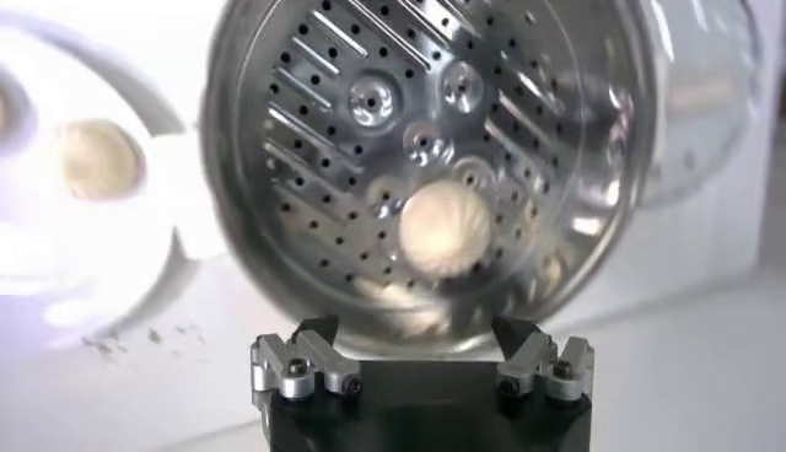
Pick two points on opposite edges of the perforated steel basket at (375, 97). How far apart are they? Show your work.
Physical size ≈ 30.7 cm
Edges: (209, 178), (642, 178)
Size in pixels = 642 − 209 = 433 px
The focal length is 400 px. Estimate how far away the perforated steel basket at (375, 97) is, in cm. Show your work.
Depth = focal length × physical size ÷ size in pixels = 400 × 30.7 ÷ 433 = 28.4 cm
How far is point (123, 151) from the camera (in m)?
0.396
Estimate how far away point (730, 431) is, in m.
0.381
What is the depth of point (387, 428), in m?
0.128
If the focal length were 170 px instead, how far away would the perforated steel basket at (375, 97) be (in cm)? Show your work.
Depth = focal length × physical size ÷ size in pixels = 170 × 30.7 ÷ 433 = 12.1 cm
